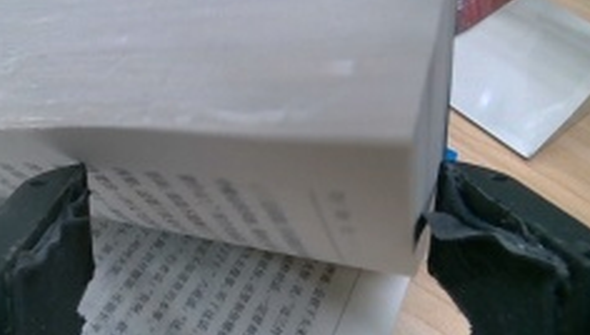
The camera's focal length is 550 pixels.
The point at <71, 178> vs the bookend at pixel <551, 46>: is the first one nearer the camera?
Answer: yes
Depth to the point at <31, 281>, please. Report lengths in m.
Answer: 0.065 m
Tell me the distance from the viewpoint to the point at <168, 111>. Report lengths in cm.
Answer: 8.3 cm
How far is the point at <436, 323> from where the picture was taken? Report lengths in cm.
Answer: 19.3 cm
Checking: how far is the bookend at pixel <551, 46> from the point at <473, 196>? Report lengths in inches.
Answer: 10.2 in
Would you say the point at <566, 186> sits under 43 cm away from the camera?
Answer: yes
